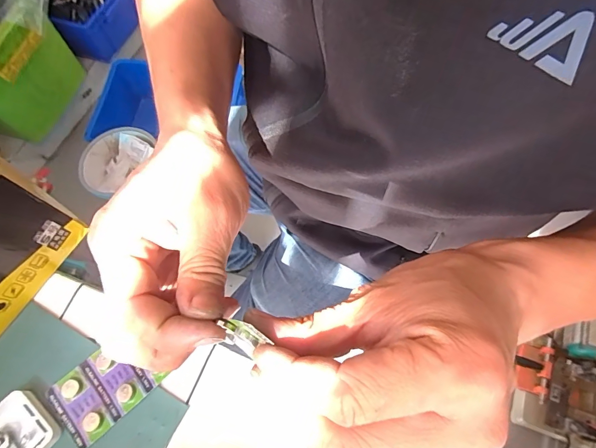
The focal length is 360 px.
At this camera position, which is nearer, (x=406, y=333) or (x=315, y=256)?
(x=406, y=333)

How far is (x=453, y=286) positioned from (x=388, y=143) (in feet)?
0.25

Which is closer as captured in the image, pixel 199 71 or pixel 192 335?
pixel 192 335

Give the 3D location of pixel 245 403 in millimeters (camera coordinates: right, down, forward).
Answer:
(-36, 125, 245)

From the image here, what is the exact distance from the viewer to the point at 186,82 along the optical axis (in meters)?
0.22

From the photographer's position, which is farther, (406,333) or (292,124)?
(292,124)

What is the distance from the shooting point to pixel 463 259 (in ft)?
0.50

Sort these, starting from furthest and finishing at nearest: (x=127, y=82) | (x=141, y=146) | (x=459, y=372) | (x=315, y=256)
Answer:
1. (x=127, y=82)
2. (x=141, y=146)
3. (x=315, y=256)
4. (x=459, y=372)

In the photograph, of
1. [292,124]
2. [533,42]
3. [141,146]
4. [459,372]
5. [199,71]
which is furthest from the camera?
[141,146]

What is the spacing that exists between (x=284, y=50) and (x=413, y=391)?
0.20m

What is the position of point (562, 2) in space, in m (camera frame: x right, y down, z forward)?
(0.087, -0.072, 0.118)

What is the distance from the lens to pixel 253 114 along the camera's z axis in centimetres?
28.4

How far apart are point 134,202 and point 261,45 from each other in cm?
21.3

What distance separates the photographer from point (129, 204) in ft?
0.56

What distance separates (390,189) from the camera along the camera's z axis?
0.721 feet

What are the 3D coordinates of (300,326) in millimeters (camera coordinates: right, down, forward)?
(1, 42, 144)

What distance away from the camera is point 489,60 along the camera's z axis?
0.14 meters

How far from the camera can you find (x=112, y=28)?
125.5cm

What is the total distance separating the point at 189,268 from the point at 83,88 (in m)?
1.39

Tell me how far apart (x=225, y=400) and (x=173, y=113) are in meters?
0.19

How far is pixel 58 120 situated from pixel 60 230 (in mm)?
1156

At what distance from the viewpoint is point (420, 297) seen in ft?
0.44

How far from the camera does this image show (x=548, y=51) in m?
0.12
